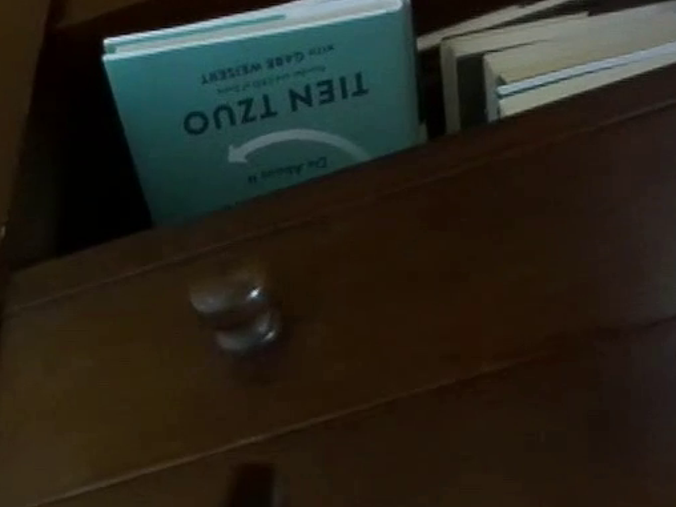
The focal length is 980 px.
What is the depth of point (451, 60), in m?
0.55
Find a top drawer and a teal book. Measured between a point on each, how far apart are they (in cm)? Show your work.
Top drawer: at (546, 269), depth ≈ 29.9 cm
Teal book: at (281, 99), depth ≈ 52.9 cm
Offset across the image ≈ 14.8 cm
Depth offset = 52.9 - 29.9 = 23.0 cm
Straight-line distance = √(offset across the image² + depth offset²) = √(14.8² + 23.0²) = 27.4 cm
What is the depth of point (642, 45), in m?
0.52
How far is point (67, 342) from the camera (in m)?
0.34
